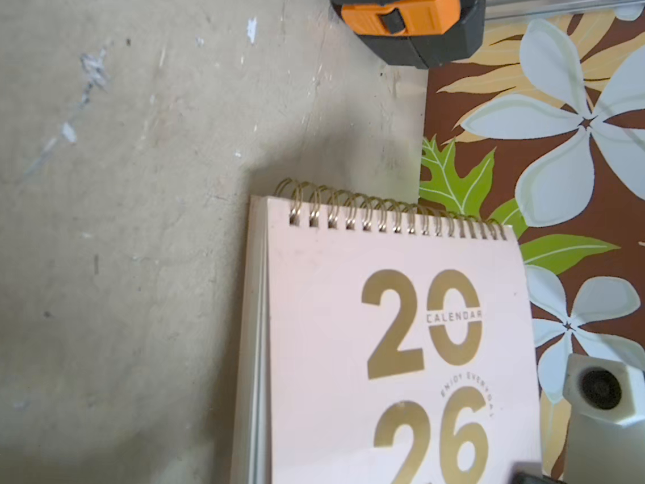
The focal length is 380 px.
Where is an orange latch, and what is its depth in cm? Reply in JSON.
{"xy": [426, 14], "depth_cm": 18.0}
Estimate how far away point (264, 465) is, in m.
0.111
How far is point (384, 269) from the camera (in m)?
0.150
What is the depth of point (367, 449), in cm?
13.3
